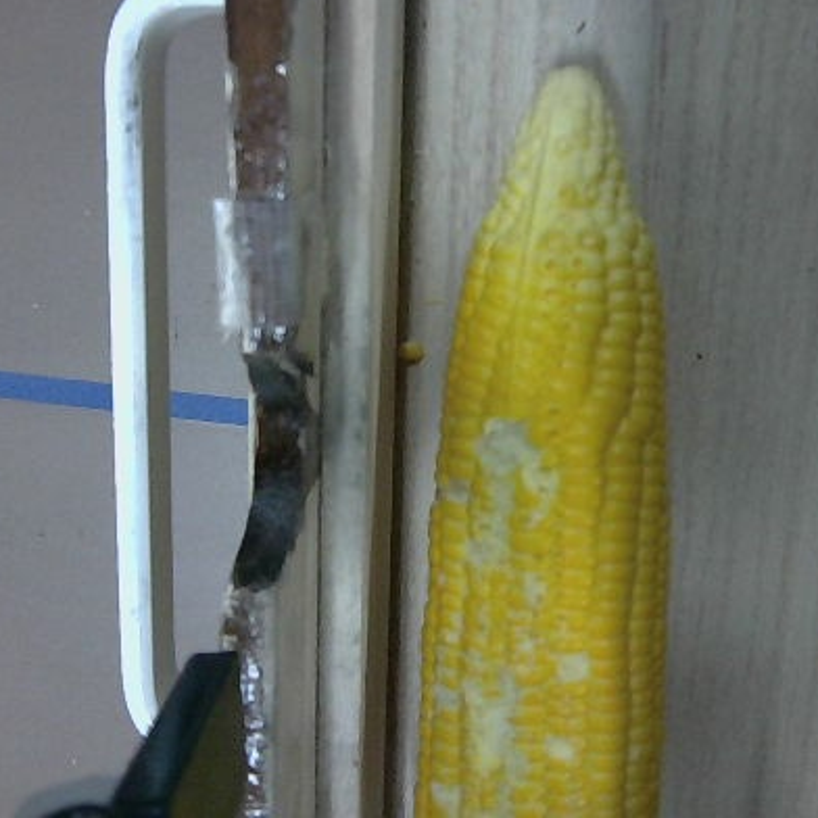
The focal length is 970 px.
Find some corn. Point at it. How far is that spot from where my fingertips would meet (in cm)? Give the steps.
Where the fingertips would meet: pixel (529, 668), depth: about 16.0 cm
Corn: pixel (543, 639), depth: about 18.3 cm
Ahead = object depth - fingertip depth = 18.3 - 16.0 = 2.3 cm
Right of the fingertips: about 0.4 cm
Down from the fingertips: about 0.3 cm
Total distance = sqrt(ahead^2 + right^2 + down^2) = sqrt(2.3^2 + 0.4^2 + 0.3^2) = 2.4 cm
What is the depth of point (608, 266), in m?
0.183
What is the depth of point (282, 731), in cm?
17.3
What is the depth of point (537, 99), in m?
0.194
